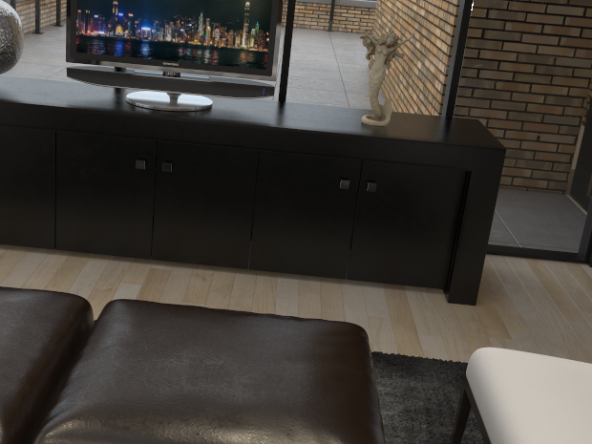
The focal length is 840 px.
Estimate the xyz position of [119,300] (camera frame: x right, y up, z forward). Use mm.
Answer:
(-531, -236, 2501)

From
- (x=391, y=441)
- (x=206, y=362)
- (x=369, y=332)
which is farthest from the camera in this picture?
(x=369, y=332)

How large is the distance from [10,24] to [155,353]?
225 centimetres

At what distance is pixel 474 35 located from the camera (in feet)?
14.2

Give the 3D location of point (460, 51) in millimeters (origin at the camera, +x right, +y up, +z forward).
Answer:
(812, 847, 4287)

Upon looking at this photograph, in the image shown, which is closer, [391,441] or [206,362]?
[206,362]

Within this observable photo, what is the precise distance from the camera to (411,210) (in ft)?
12.7

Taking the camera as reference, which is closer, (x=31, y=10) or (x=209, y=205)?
(x=209, y=205)

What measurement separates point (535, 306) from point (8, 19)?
9.05ft

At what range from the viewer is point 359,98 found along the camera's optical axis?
4.42 metres

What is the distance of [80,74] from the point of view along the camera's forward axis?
390 cm

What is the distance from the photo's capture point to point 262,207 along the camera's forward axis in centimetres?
387

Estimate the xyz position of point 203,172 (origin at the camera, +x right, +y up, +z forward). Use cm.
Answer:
(-42, 23, 382)

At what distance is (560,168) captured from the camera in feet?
14.9

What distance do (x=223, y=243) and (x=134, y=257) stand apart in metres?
0.44

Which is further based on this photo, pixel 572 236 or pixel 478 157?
pixel 572 236

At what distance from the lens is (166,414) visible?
1904 mm

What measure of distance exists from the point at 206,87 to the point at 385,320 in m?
1.34

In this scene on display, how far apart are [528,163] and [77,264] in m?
2.37

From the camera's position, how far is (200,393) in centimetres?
199

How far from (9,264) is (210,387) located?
210 cm

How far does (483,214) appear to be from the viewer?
3.78 meters

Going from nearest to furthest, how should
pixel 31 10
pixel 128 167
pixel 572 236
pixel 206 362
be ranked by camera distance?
pixel 206 362, pixel 128 167, pixel 31 10, pixel 572 236
